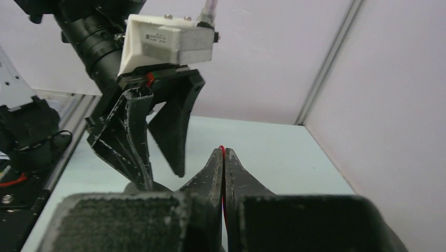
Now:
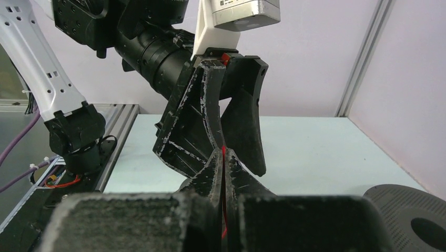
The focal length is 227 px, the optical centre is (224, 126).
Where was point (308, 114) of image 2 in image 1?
[271, 119]
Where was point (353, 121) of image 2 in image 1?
[310, 130]
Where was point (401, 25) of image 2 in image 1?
[357, 48]
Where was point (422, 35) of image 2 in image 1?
[372, 62]
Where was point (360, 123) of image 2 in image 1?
[315, 132]
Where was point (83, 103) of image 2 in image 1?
[34, 98]
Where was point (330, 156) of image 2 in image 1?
[284, 163]
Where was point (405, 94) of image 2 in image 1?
[354, 112]
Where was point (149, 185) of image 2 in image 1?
[104, 186]
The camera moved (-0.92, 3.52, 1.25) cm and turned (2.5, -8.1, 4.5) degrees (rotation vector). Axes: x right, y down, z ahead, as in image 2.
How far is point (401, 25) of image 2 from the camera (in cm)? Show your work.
Same point in image 1: (357, 48)
Lens distortion: small
With the camera's turn undone = (357, 48) rotated by (-2.5, 8.1, -4.5) degrees = (395, 40)
Disparity in y = 40 - 25 = 15 px
Pixels from centre = 40 - 126 = -86 px
Depth = (focal length * move down - pixels from centre * move ahead) / disparity = (227 * 3.52 - (-86) * 1.25) / 15 = (799.04 - (-107.5)) / 15 = 906.54 / 15 = 60.4 cm
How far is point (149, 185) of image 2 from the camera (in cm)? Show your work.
Same point in image 1: (104, 186)
Lens distortion: small
With the camera's turn undone = (104, 186) rotated by (-2.5, 8.1, -4.5) degrees = (146, 200)
Disparity in y = 200 - 185 = 15 px
Pixels from centre = 200 - 126 = 74 px
Depth = (focal length * move down - pixels from centre * move ahead) / disparity = (227 * 3.52 - 74 * 1.25) / 15 = (799.04 - 92.5) / 15 = 706.54 / 15 = 47.1 cm
